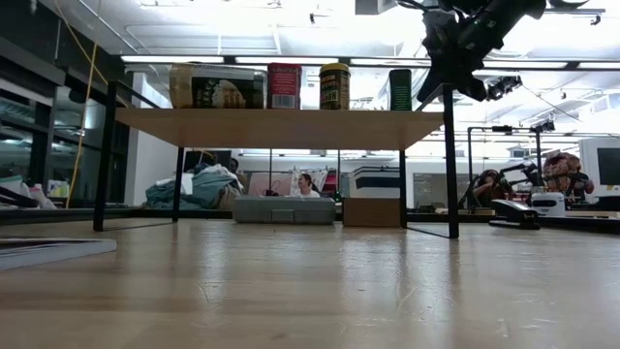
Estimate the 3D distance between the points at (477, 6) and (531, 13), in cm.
7.8
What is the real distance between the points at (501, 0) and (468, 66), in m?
0.098
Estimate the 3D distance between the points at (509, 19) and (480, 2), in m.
0.060
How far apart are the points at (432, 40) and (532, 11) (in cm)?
14.2
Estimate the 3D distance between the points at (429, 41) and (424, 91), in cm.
10.1
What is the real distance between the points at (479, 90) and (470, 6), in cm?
13.5
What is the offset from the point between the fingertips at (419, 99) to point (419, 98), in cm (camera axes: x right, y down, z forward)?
-0.2, 0.0, -0.5
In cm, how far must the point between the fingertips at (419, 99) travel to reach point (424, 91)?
1.5
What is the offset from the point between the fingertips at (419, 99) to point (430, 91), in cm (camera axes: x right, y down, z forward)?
1.2, -0.9, -1.6
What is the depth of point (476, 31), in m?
0.474
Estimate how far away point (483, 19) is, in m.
0.472
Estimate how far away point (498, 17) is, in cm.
46.6
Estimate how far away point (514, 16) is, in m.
0.468
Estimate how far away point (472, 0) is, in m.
0.497
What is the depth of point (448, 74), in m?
0.483
